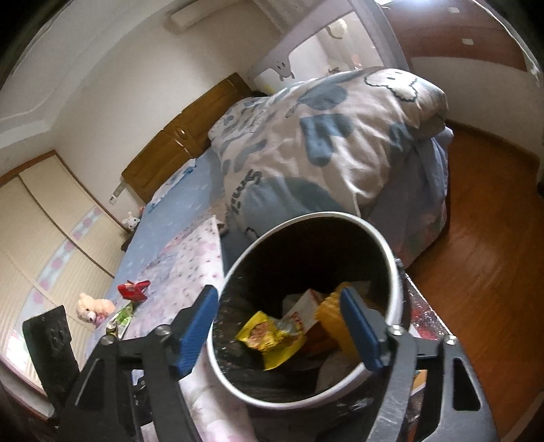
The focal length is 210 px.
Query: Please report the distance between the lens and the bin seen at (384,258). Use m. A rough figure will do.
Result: 0.14 m
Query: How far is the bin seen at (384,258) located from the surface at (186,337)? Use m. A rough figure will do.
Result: 0.14 m
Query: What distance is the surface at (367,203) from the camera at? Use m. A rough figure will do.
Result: 0.32 m
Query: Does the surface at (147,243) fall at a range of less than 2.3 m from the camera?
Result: yes
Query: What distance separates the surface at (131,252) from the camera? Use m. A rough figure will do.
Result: 1.25 m
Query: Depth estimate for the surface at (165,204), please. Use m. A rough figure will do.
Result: 1.48 m
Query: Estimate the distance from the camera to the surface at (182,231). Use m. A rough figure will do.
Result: 0.78 m
